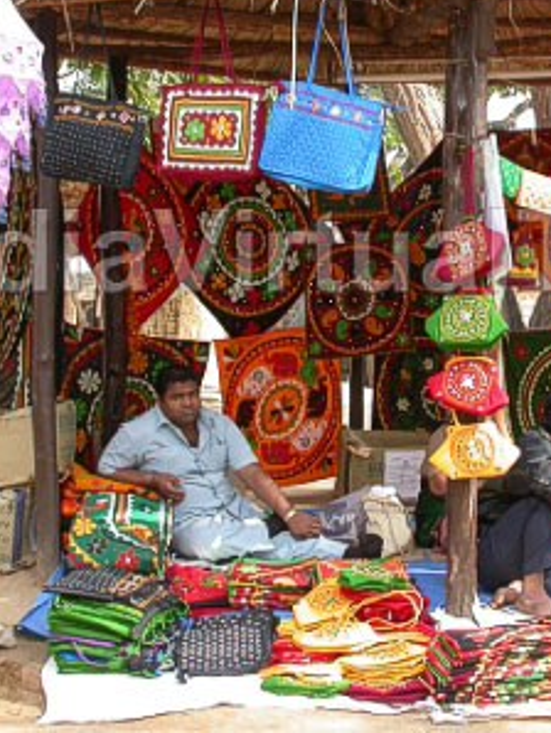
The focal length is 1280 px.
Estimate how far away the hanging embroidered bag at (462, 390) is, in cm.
484.0
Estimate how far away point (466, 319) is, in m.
4.832
